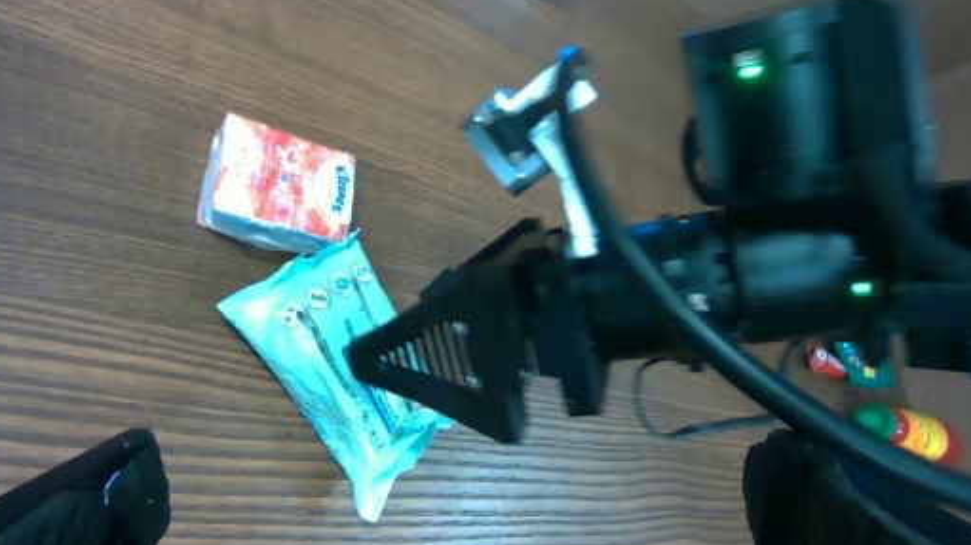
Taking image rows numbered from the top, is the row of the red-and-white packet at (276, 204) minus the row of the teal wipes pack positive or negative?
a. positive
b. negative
b.
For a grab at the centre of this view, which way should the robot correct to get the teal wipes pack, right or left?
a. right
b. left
b.
